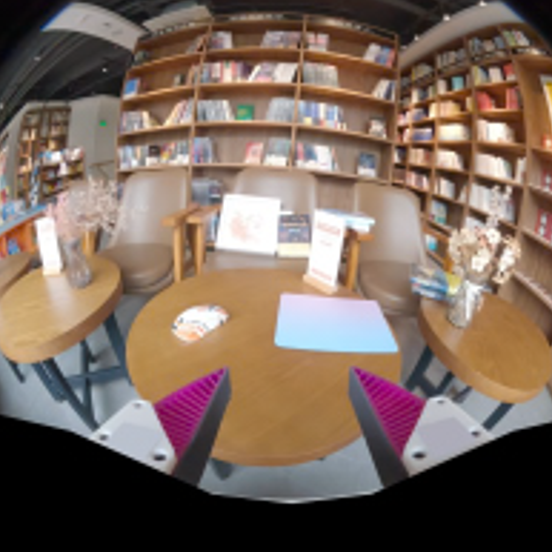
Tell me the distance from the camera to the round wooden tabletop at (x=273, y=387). about 38 cm
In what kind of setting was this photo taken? It was taken indoors in a seating area lined with bookshelves, resembling a bookshop or library.
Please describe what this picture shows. The picture shows two gripper fingers with magenta ribbed inner surfaces in front of a round wooden table holding a blue and pink mat, a patterned white item and an upright sign, with chairs, dried flowers in vases and filled bookshelves around it.
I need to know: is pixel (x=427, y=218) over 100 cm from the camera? yep
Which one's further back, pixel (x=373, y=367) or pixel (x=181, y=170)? pixel (x=181, y=170)
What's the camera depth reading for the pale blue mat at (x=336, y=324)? about 55 cm
